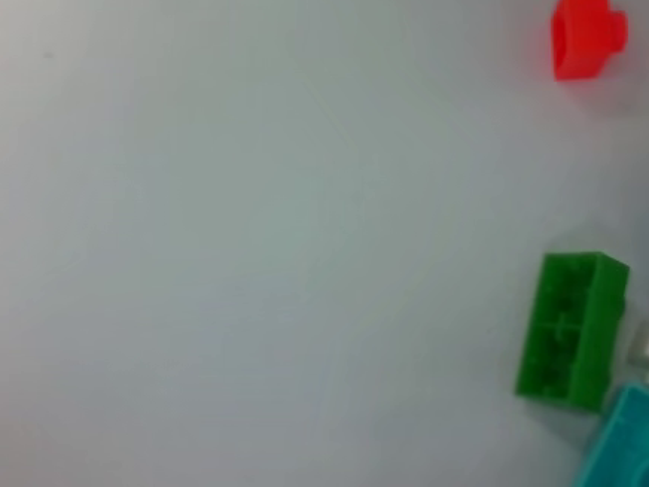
Tell me how far into the scene the point at column 75, row 3 sits, measured from the camera. [cm]
Approximately 22.1 centimetres.

What is the distance between the camera and the point at column 313, row 377 in cm?
About 19.9 centimetres.

Could you estimate how far the point at column 119, row 204 is from the camera in cm?
It's 21.0 centimetres away.

What distance is the point at column 45, row 319 from the camera at in cm?
Roughly 20.5 centimetres.

From where this photo was taken, how far away is the point at column 547, row 118 in cm?
That's 20.7 centimetres.

distance from camera to the point at column 118, row 392 in cm?
Depth: 20.1 centimetres.

Camera-to-point at column 2, row 344 range in cm?
Somewhere near 20.5 centimetres.

Tell me how far it is between the point at column 118, row 392 and the point at column 119, row 204. [cm]
I'd say 4.3 centimetres.

